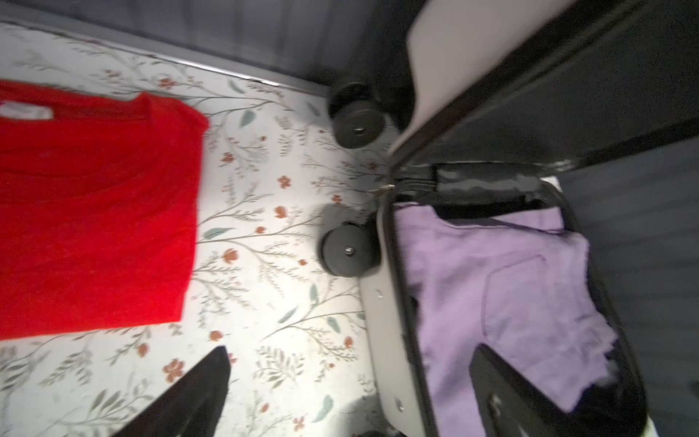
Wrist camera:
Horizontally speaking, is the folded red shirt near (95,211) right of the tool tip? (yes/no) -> No
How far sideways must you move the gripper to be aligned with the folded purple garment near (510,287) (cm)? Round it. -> right by 22
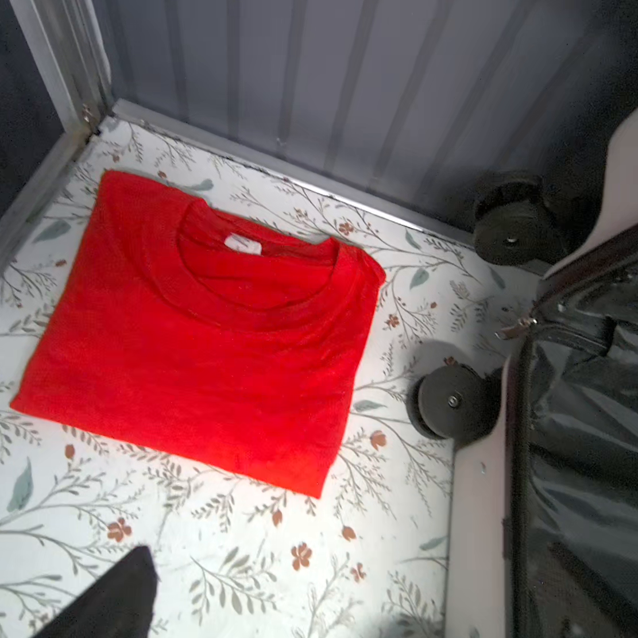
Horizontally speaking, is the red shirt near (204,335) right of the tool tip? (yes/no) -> No
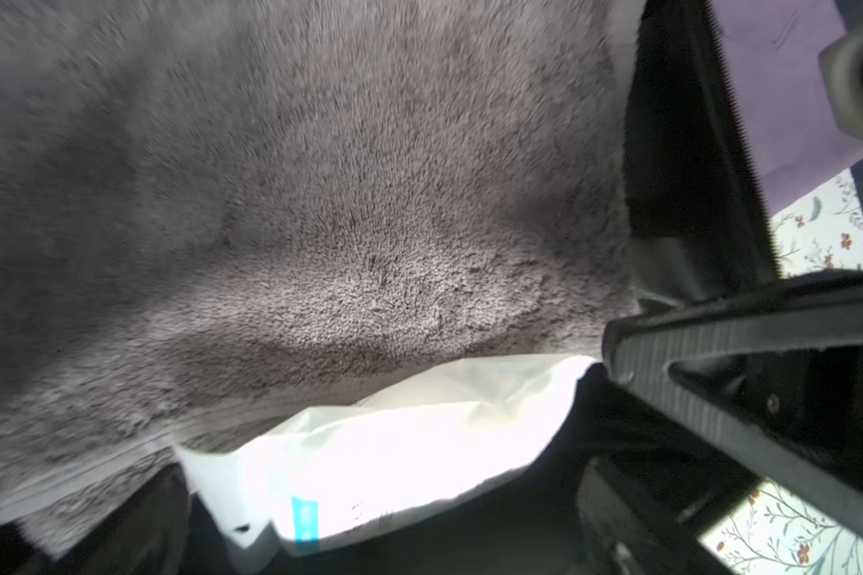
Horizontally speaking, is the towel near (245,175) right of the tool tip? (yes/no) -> No
